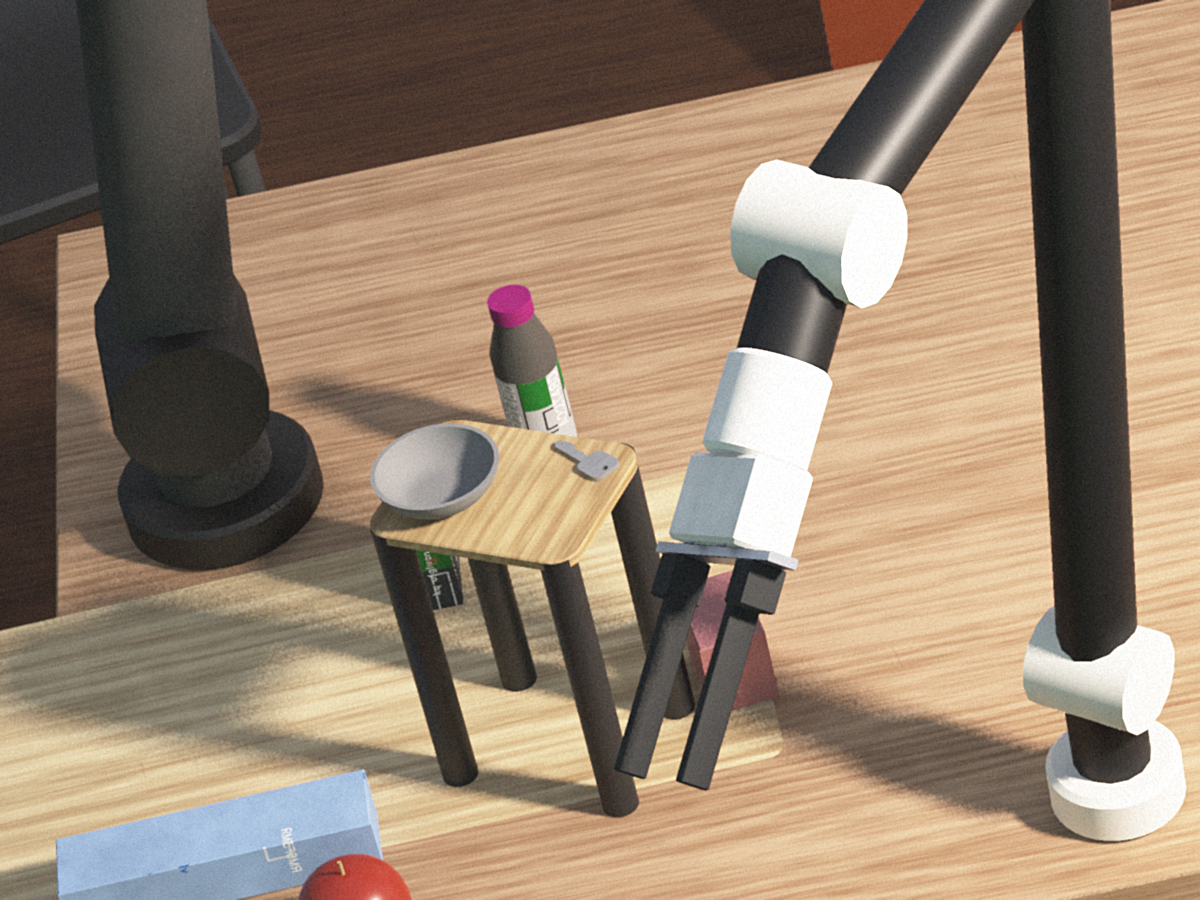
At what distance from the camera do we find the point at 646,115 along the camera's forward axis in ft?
10.871

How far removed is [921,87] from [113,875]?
805 millimetres

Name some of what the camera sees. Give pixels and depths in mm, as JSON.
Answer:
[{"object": "bowl", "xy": [435, 470], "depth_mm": 2681}, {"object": "key", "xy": [591, 463], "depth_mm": 2659}]

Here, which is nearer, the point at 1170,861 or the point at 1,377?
the point at 1170,861

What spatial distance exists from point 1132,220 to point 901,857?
63.3 centimetres

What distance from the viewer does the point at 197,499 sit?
2.991 metres

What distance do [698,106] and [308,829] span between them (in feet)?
2.661

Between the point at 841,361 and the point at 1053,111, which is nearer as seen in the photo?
the point at 1053,111

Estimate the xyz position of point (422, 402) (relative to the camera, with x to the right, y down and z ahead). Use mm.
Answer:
(-126, -34, 3095)

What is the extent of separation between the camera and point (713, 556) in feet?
7.261

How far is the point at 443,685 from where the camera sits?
273.0 centimetres

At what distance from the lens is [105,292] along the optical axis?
297.9 cm

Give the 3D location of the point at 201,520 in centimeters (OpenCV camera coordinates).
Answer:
(-27.2, 4.8, 298.3)

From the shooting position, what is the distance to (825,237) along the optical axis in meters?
2.204

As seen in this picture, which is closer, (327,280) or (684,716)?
(684,716)

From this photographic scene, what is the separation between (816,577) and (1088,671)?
34.0cm

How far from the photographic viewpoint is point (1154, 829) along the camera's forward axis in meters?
2.634

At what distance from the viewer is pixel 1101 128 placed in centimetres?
238.3
